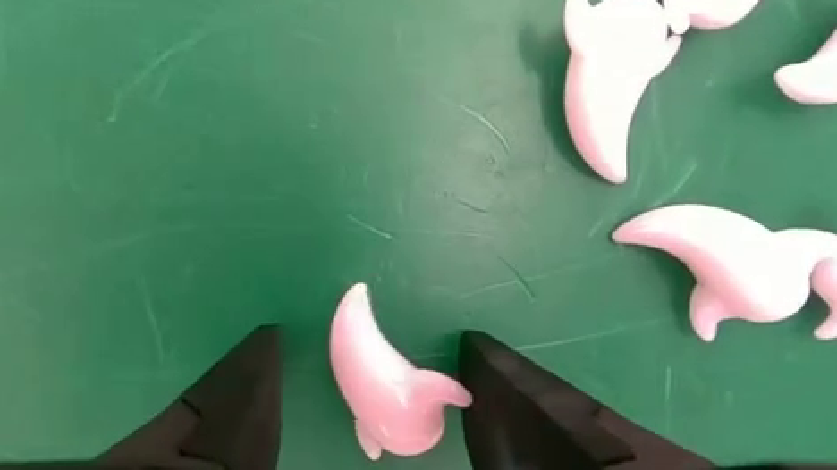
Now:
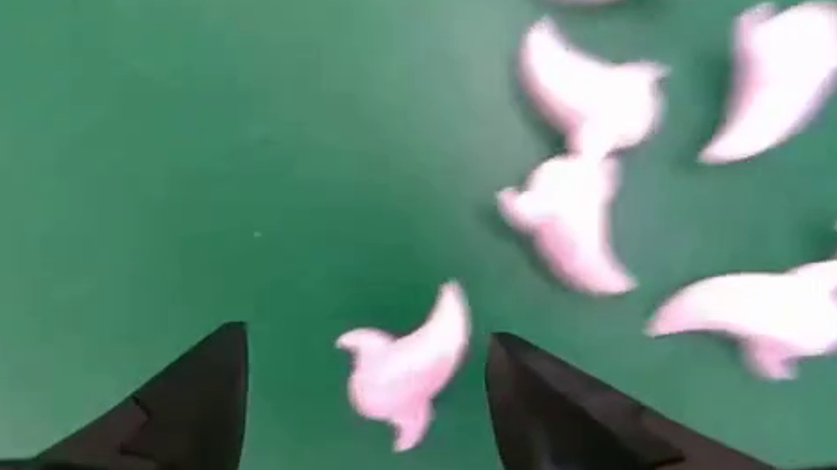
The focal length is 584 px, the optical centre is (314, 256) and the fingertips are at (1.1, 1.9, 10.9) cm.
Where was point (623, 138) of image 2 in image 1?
[701, 19]
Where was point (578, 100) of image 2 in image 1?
out of view
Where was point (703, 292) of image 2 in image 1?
[689, 217]
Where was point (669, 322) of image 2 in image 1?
[639, 232]
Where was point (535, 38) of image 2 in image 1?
out of view
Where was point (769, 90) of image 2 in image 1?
out of view
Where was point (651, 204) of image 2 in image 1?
[689, 110]
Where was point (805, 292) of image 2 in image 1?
[786, 255]
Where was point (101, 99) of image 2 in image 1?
out of view
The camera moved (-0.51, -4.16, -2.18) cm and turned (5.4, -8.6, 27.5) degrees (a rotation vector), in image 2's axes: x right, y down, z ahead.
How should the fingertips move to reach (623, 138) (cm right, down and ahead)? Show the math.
In image 1: (701, 19)
Lens distortion: small
Without the rotation = (701, 19) rotated by (-5.4, 8.6, -27.5) degrees = (658, -118)
Parallax in y = -118 - 138 = -256 px
Pixels from centre = -118 - 256 = -374 px
Depth = (focal length · move down - pixels from centre · move ahead) / parallax = (584 · (-4.16) - (-374) · (-2.18)) / (-256) = (-2429.44 - 815.32) / (-256) = -3244.76 / (-256) = 12.7 cm
Right of the camera = (x - centre x) · depth / focal length = (623 - 314) · 12.7 / 584 = 6.7 cm
Down from the camera = (y - centre y) · depth / focal length = (138 - 256) · 12.7 / 584 = -2.6 cm
From the fingertips = (right, down, depth) - fingertips = (6.7, -2.6, 12.7) - (1.1, 1.9, 10.9) = (5.6, -4.5, 1.8) cm
Between the fingers? no
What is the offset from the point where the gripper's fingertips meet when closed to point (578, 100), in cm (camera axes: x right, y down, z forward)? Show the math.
In image 1: out of view, so can't triangulate
Depth by eye ≈ 11.9 cm
Right of the camera = (x - centre x) · depth / focal length = (578 - 314) · 11.9 / 584 = 5.4 cm
Down from the camera = (y - centre y) · depth / focal length = (100 - 256) · 11.9 / 584 = -3.2 cm
From the fingertips = (right, down, depth) - fingertips = (5.4, -3.2, 11.9) - (1.1, 1.9, 10.9) = (4.3, -5.1, 1.0) cm
Between the fingers? no
